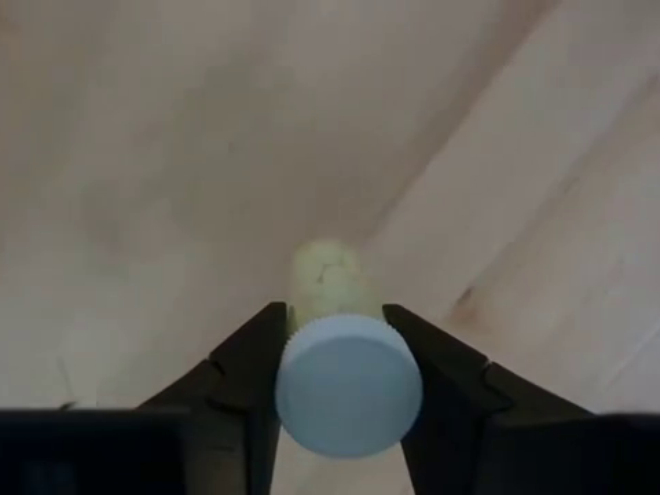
How wide is the white cap where the fingers would close on it?
=> approximately 25 mm
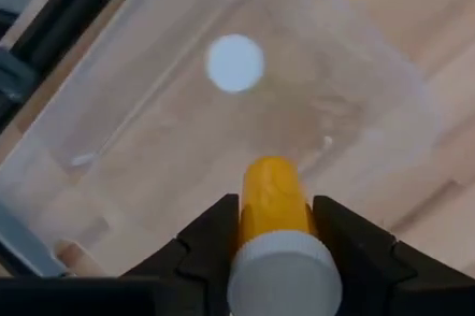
How wide is the round white cap seen at column 235, row 58 where the fingers would close on it?
=> approximately 27 mm
